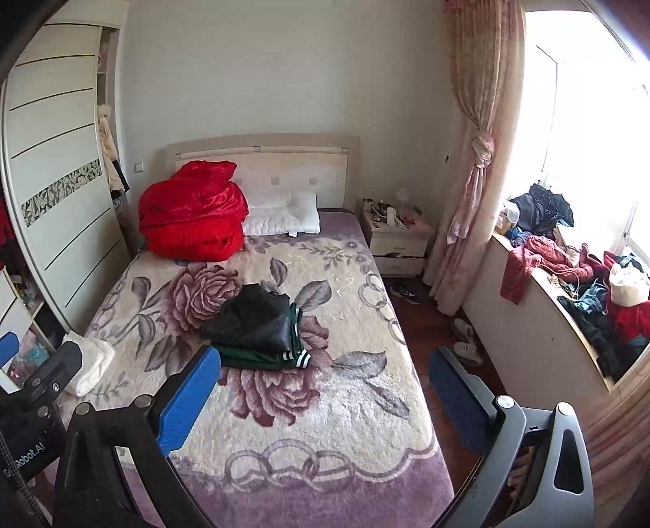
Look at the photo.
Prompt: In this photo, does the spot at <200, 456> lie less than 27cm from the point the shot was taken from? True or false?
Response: False

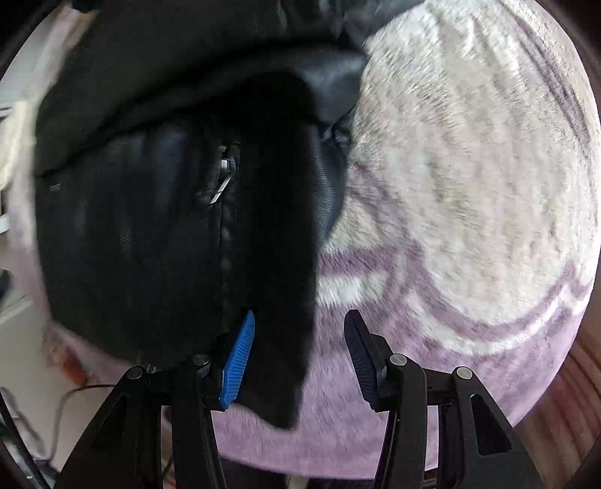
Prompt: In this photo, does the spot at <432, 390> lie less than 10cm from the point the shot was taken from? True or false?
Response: True

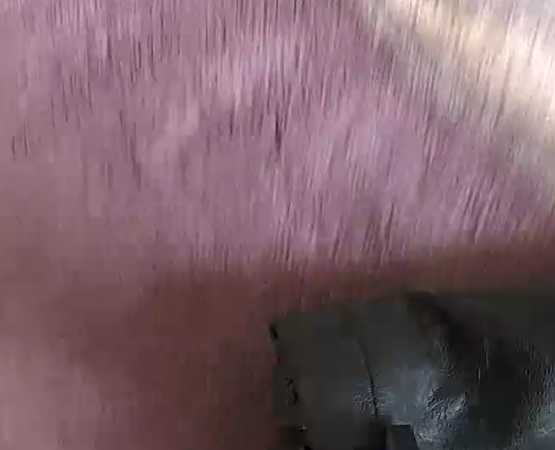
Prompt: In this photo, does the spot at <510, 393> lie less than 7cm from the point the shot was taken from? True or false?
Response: False

